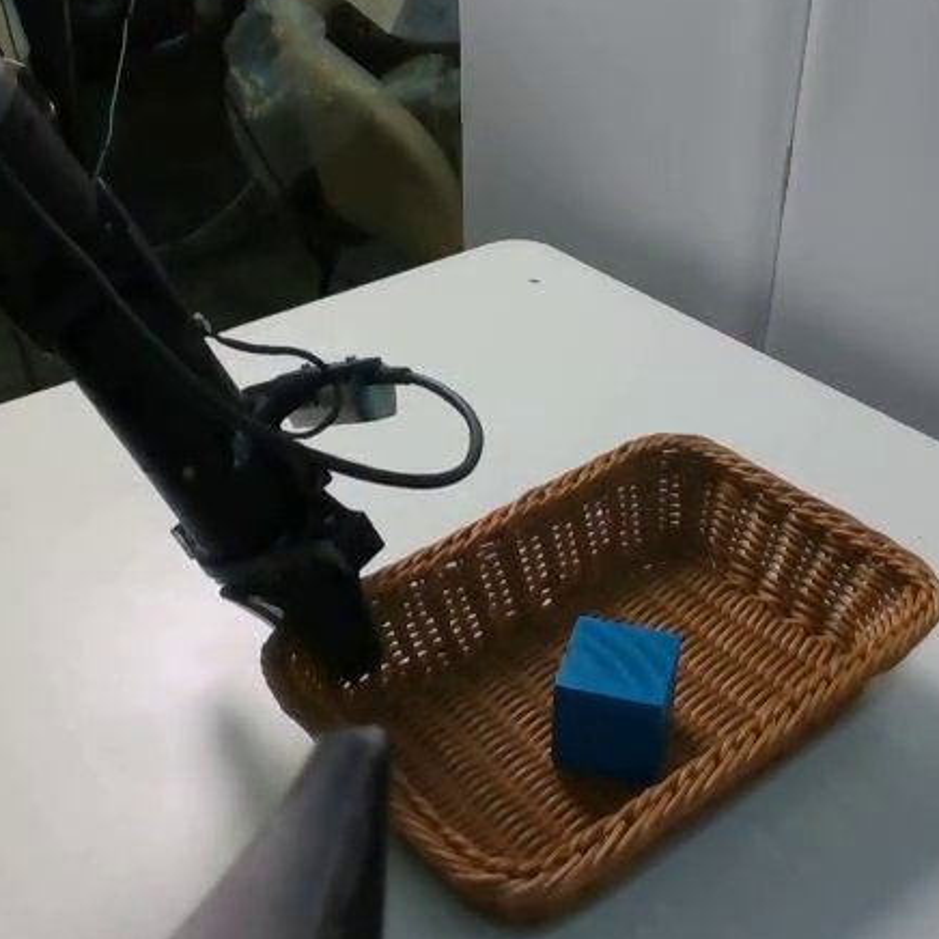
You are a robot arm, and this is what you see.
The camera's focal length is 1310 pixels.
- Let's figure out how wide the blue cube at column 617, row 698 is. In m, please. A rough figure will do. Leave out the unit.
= 0.05
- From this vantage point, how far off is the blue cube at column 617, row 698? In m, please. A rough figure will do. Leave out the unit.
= 0.58
